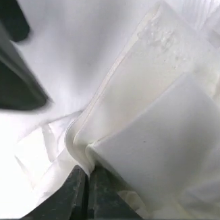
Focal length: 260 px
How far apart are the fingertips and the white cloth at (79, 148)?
The gap between the jaw tips and the white cloth at (79, 148) is about 1.7cm.

